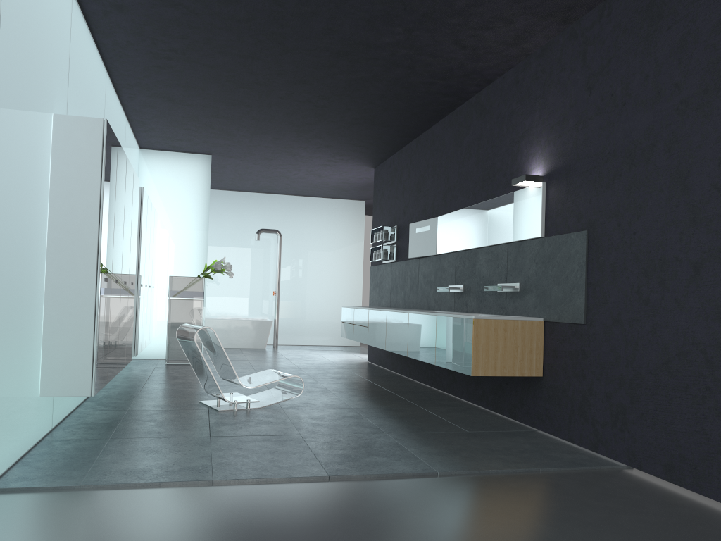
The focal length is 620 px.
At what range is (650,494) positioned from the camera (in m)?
4.12

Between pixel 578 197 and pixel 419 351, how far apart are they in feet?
8.46

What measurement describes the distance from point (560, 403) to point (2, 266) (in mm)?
4566

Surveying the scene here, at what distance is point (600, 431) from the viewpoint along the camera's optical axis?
509 centimetres

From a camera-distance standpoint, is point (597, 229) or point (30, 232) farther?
point (597, 229)

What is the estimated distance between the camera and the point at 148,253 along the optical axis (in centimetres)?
936

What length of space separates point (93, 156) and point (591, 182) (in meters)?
4.12

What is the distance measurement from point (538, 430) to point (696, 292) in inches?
93.3

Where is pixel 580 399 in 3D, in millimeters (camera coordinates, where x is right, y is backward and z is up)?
(1892, -5368, -988)

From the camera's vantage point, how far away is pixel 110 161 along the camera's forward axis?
5292 mm

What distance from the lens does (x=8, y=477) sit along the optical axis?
154 inches

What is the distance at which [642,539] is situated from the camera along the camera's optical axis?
330cm

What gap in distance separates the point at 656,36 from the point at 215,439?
464 cm

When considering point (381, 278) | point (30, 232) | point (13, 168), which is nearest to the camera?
point (13, 168)

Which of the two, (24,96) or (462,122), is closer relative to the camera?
(24,96)

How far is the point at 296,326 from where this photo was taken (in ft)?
51.5

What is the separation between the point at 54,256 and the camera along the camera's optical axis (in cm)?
489

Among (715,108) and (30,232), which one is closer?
(715,108)

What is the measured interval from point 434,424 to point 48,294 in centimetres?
364

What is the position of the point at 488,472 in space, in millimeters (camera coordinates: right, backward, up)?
(926, -4499, -1356)

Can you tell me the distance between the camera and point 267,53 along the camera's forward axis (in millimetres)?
6668

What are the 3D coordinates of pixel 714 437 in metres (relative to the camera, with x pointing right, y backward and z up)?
(2.25, -3.97, -0.98)

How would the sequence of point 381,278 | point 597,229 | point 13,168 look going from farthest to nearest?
1. point 381,278
2. point 597,229
3. point 13,168
